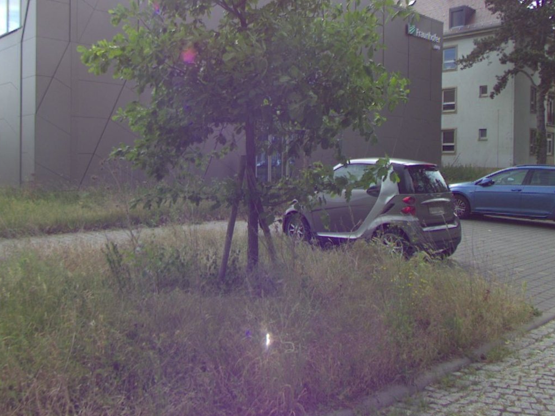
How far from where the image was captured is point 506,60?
38727mm

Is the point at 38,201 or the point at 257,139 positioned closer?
the point at 257,139

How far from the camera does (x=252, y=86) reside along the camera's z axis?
531 centimetres

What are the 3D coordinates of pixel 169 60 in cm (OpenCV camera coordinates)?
(-108, -142, 531)

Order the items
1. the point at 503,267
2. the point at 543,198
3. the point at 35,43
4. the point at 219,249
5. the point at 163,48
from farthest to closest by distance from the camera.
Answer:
the point at 35,43 → the point at 543,198 → the point at 503,267 → the point at 219,249 → the point at 163,48

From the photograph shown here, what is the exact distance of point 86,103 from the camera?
17.8 meters

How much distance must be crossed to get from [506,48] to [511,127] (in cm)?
603

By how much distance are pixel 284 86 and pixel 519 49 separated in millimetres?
37154

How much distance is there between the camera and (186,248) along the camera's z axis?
23.7 feet

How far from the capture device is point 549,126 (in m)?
50.8

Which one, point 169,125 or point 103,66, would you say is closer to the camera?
point 103,66

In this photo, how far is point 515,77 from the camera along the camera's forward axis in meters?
45.3

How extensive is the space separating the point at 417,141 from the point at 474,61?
492 inches

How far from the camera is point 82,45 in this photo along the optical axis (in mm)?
5169

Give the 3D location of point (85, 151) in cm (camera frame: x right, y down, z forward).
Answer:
(-657, -182, 1791)

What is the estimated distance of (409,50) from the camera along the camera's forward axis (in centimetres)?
3326

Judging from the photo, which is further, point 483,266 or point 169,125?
point 483,266

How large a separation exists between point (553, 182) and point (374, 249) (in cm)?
843

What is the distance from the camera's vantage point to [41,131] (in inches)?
655

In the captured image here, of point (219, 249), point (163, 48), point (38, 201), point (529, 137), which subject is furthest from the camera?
point (529, 137)

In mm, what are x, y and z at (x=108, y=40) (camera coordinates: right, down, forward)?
(-1533, -1451, 4698)

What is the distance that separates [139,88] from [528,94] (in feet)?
156

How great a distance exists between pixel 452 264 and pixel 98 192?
336 inches
